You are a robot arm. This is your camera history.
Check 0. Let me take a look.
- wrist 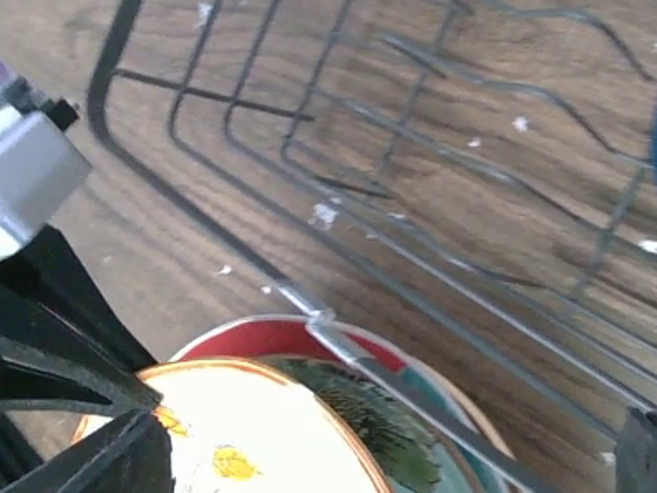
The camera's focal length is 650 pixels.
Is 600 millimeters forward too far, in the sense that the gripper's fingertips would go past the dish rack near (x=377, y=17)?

Yes.

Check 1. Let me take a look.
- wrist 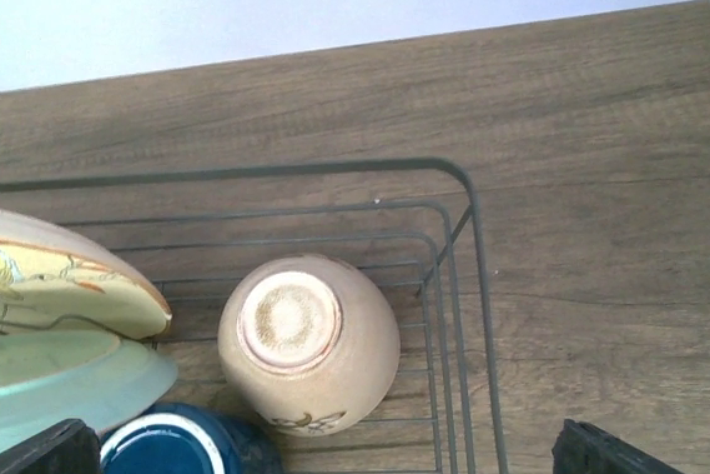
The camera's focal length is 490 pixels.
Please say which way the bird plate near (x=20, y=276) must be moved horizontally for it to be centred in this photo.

Right.

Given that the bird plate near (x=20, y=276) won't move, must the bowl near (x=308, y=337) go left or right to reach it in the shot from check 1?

Left.

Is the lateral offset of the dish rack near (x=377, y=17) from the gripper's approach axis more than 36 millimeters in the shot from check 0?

No.

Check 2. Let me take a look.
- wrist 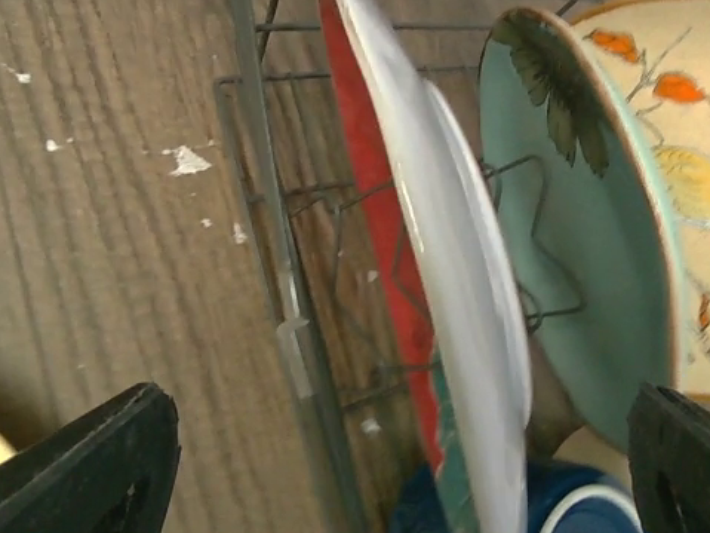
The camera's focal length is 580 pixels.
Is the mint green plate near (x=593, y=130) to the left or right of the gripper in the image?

Right.

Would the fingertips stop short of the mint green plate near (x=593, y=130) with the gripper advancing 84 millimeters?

Yes.

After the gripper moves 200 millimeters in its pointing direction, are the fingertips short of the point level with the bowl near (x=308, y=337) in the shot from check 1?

No.

